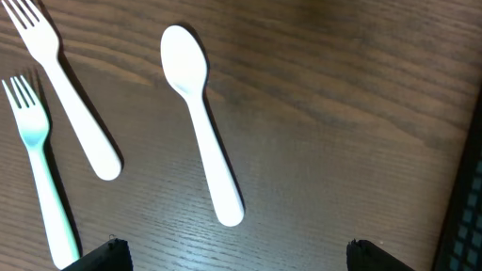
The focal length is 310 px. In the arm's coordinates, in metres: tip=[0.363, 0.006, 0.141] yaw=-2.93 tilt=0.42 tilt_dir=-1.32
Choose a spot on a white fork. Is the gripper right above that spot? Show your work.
White fork: at (33, 26)
Where the gripper would land: (238, 184)
Gap right in the image ≈ -0.164 m
Gap up in the image ≈ 0.126 m
Image right, in the arm's axes = (cos(yaw), sin(yaw)) = (cos(-2.93), sin(-2.93)) = (-0.978, -0.210)
Image up, in the arm's axes = (-sin(yaw), cos(yaw)) = (0.210, -0.978)
Move = gap right · image right + gap up · image up = -0.164 · (-0.978, -0.210) + 0.126 · (0.210, -0.978) = (0.187, -0.089) m
Goal = tip + move = (0.363, 0.006) + (0.187, -0.089) = (0.550, -0.083) m
Length of the move = √(0.187² + (-0.089)²) = 0.207 m
Lined up (within 0.02 m)? 0.207 ≥ 0.02, so no
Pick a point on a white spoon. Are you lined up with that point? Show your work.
White spoon: at (184, 61)
Where the gripper would land: (238, 184)
Gap right in the image ≈ -0.042 m
Gap up in the image ≈ 0.096 m
Image right, in the arm's axes = (cos(yaw), sin(yaw)) = (cos(-2.93), sin(-2.93)) = (-0.978, -0.210)
Image up, in the arm's axes = (-sin(yaw), cos(yaw)) = (0.210, -0.978)
Move = gap right · image right + gap up · image up = -0.042 · (-0.978, -0.210) + 0.096 · (0.210, -0.978) = (0.061, -0.085) m
Goal = tip + move = (0.363, 0.006) + (0.061, -0.085) = (0.424, -0.079) m
Length of the move = √(0.061² + (-0.085)²) = 0.105 m
Lined up (within 0.02 m)? 0.105 ≥ 0.02, so no
